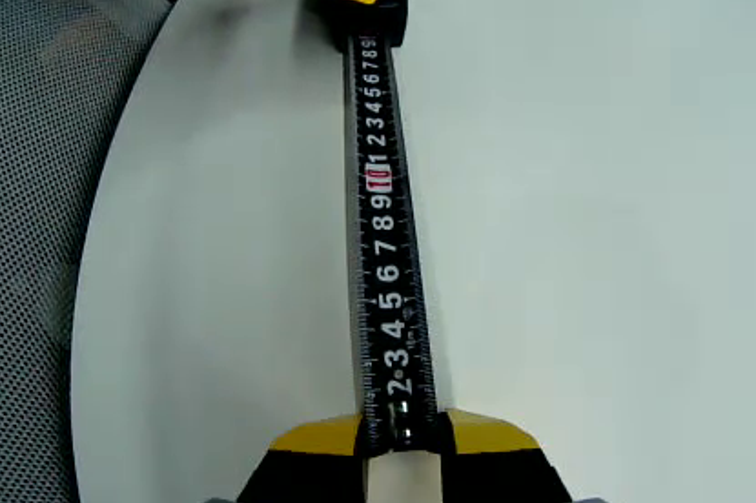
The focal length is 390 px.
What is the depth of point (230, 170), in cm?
17.4
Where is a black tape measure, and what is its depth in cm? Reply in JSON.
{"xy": [392, 349], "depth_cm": 11.8}
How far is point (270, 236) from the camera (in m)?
0.159
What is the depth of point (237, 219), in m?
0.163
